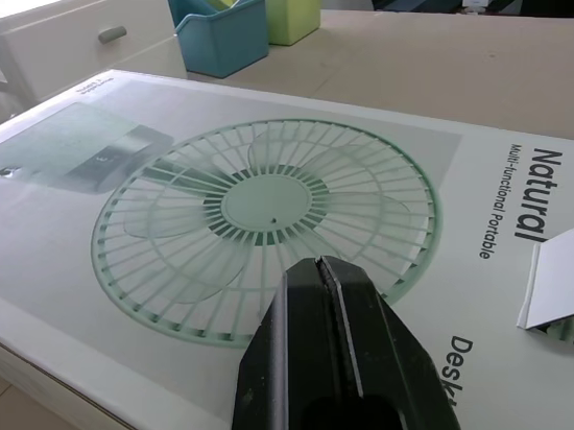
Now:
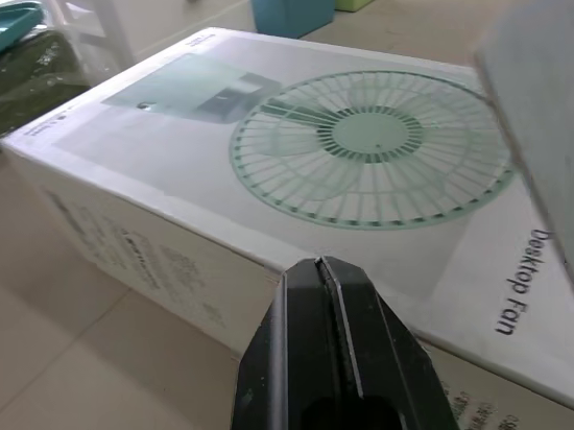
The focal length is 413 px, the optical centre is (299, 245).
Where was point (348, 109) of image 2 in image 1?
[245, 170]
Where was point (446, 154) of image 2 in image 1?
[353, 229]
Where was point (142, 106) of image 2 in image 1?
[3, 173]
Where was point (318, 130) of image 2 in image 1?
[206, 201]
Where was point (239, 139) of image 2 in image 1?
[108, 215]
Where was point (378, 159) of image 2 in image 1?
[271, 239]
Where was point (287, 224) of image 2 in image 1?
[141, 343]
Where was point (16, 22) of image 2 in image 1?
out of view
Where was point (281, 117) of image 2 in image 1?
[166, 183]
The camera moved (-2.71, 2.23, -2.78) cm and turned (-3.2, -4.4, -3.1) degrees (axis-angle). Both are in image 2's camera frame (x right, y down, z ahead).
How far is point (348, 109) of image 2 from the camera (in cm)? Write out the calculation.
Same point in image 1: (245, 170)
Lens distortion: small
Corrected for the turn = (245, 170) rotated by (3.2, 4.4, 3.1) degrees = (281, 145)
Shift in x = 281 - 348 = -67 px
Pixels from centre = 281 - 299 = -18 px
Depth = (focal length * move right - pixels from centre * move ahead) / shift = (413 * (-2.71) - (-18) * (-2.78)) / (-67) = (-1119.23 - 50.04) / (-67) = -1169.27 / (-67) = 17.5 cm
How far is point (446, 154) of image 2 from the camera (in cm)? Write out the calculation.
Same point in image 1: (353, 229)
Lens distortion: small
Corrected for the turn = (353, 229) rotated by (3.2, 4.4, 3.1) degrees = (387, 209)
Shift in x = 387 - 446 = -59 px
Pixels from centre = 387 - 299 = 88 px
Depth = (focal length * move right - pixels from centre * move ahead) / shift = (413 * (-2.71) - 88 * (-2.78)) / (-59) = (-1119.23 - (-244.64)) / (-59) = -874.59 / (-59) = 14.8 cm
